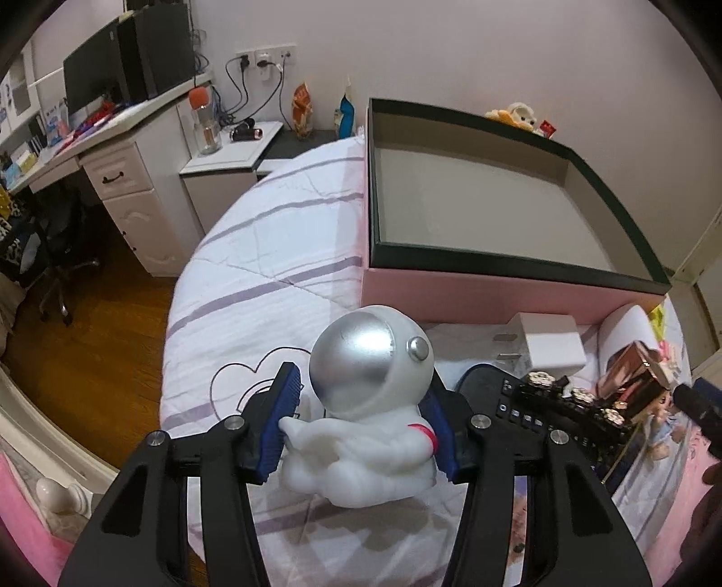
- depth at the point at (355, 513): 98 millimeters
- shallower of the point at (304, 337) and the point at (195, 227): the point at (304, 337)
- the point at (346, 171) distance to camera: 245 millimeters
